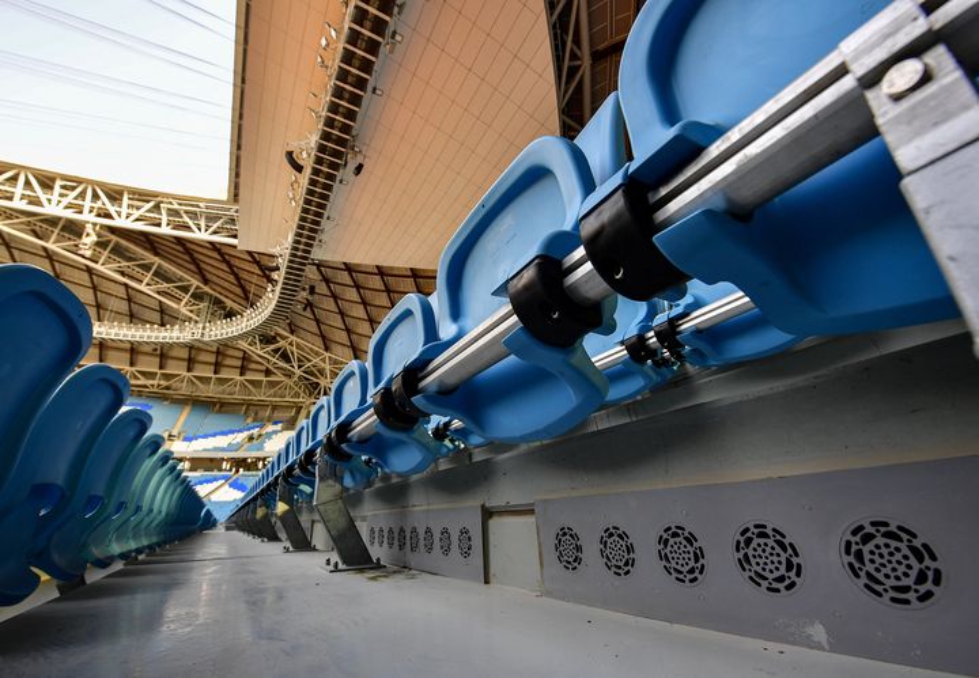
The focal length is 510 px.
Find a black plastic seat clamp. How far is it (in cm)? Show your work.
Location: (628, 245)
Opposite edges: (605, 197), (651, 298)
Size in the image = √((651 − 605)² + (298 − 197)²) = 111 px
True size ≈ 10.5 cm
Distance from the camera = focal length × true size / size in the image = 510 × 10.5 / 111 = 48.2 cm
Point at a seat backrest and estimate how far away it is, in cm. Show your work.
Location: (509, 230)
Opposite edges: (441, 336), (574, 146)
Size in the image = √((574 − 441)² + (336 − 146)²) = 232 px
True size ≈ 36.5 cm
Distance from the camera = focal length × true size / size in the image = 510 × 36.5 / 232 = 80.2 cm
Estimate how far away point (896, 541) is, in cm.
55.1
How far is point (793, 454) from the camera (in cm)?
65.5
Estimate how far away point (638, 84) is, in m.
0.510
